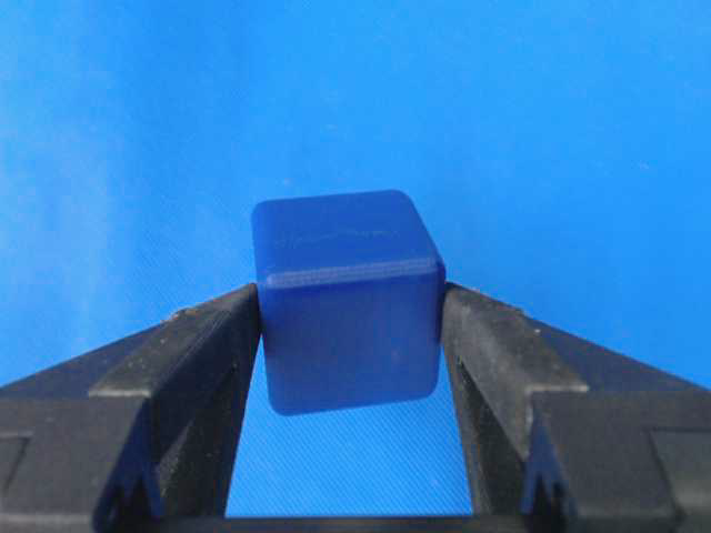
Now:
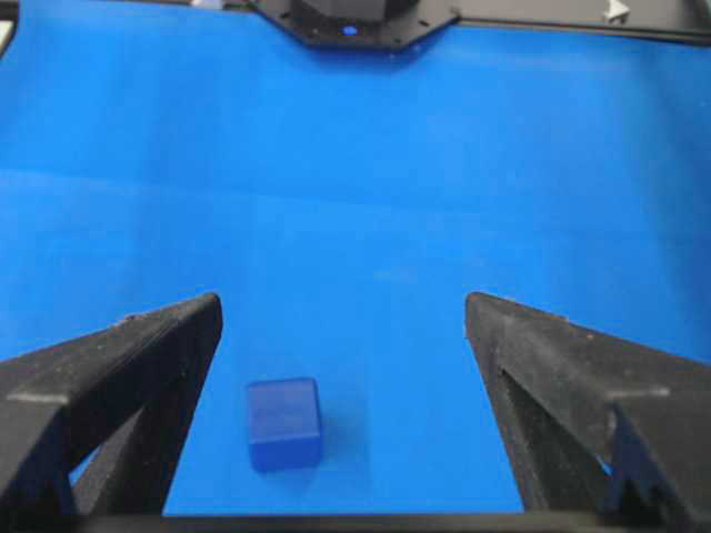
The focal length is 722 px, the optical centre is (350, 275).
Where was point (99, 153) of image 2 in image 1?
out of view
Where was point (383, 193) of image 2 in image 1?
out of view
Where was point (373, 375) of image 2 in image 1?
[542, 206]
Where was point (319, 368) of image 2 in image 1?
[440, 193]
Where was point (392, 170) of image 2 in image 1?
out of view
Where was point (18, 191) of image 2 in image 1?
out of view
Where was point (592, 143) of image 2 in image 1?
out of view
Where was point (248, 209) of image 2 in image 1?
out of view
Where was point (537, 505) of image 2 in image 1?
on the gripper
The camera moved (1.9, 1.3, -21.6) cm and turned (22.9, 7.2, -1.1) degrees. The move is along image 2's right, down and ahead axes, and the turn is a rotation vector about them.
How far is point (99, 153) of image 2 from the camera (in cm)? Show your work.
Match in image 1: out of view, so can't triangulate
Estimated depth ≈ 55.7 cm
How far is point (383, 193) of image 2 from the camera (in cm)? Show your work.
Match in image 1: out of view, so can't triangulate
Estimated depth ≈ 55.3 cm
